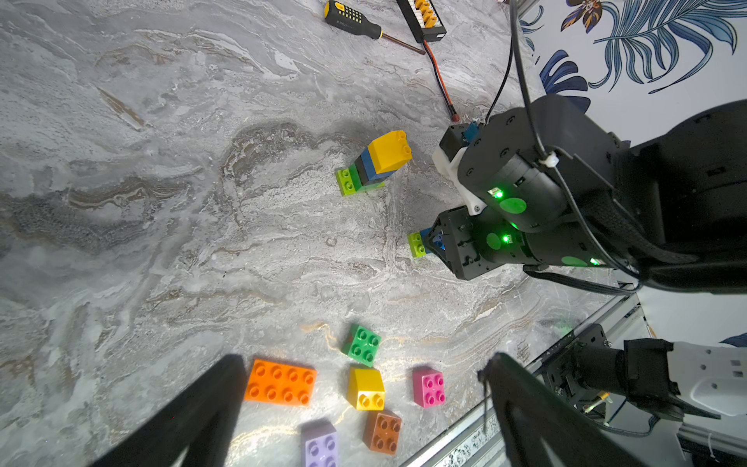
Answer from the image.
Question: Compute the lateral displacement of the yellow brick @ column 390, row 151 from the center of the fingertips. In m, please. Answer in JSON. Count right as positive.
Answer: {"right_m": 0.024}

Question: how far the small green brick @ column 362, row 344 from gripper fingers
In m, please. Answer in JSON.
Answer: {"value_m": 0.210}

Question: How much do I need to move up or down, in my own frame, to center the gripper on the yellow brick @ column 390, row 151 (m)? Answer in JSON. Use signs: + is up.
Answer: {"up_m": 0.024}

Question: What forward advance puts the fingertips level with the yellow brick @ column 390, row 151 (m)? Answer in JSON.
Answer: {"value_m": 0.217}

